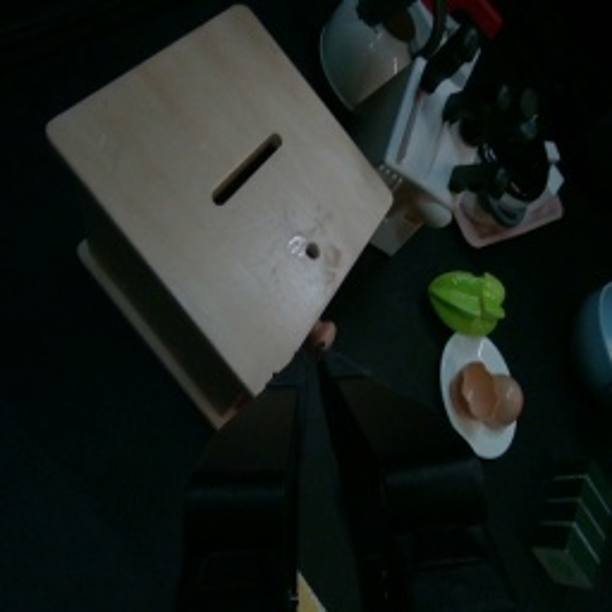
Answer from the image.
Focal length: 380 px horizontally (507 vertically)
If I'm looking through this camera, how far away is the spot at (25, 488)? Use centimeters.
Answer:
Around 20.7 cm
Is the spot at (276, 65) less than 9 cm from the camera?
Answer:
No
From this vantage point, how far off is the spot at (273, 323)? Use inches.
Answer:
Around 7.2 in
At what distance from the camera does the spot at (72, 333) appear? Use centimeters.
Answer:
Around 23.4 cm
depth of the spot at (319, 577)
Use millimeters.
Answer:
Around 252 mm
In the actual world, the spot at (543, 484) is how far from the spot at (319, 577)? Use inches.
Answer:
Around 9.0 in
